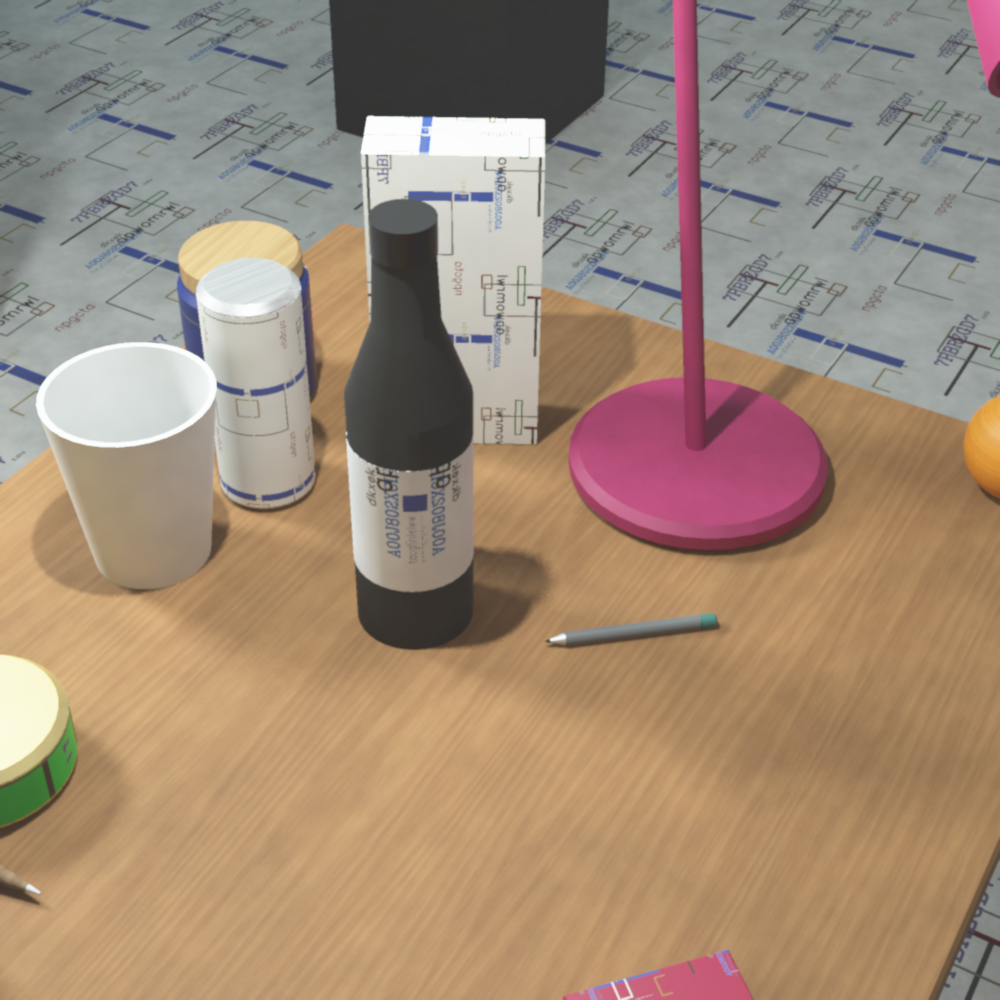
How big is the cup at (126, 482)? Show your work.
Actual span ~ 12.6 cm
Edge pixels: (126, 344), (126, 586)
Apparent span = 586 - 344 = 242 px
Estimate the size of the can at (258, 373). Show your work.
Actual span ~ 13.9 cm
Edge pixels: (244, 258), (275, 507)
Apparent span = sqrt((275 - 244)**2 + (507 - 258)**2) = 251 px
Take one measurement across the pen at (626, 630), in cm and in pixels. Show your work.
Actual span ~ 8.8 cm
Edge pixels: (545, 641), (716, 619)
Apparent span = sqrt((716 - 545)**2 + (641 - 619)**2) = 172 px
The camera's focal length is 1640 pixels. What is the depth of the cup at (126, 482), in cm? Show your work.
Depth = focal length * actual span / apparent span = 1640 * 12.6 / 242 = 85.4 cm
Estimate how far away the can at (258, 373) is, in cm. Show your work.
Depth = focal length * actual span / apparent span = 1640 * 13.9 / 251 = 90.8 cm
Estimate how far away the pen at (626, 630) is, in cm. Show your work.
Depth = focal length * actual span / apparent span = 1640 * 8.8 / 172 = 83.9 cm
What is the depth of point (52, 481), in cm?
92.6
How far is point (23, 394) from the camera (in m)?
2.193
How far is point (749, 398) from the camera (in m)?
0.963
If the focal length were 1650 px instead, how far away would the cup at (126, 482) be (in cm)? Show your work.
Depth = focal length * actual span / apparent span = 1650 * 12.6 / 242 = 85.9 cm
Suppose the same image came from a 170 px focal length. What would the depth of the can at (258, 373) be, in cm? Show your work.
Depth = focal length * actual span / apparent span = 170 * 13.9 / 251 = 9.4 cm
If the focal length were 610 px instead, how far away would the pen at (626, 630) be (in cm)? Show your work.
Depth = focal length * actual span / apparent span = 610 * 8.8 / 172 = 31.2 cm
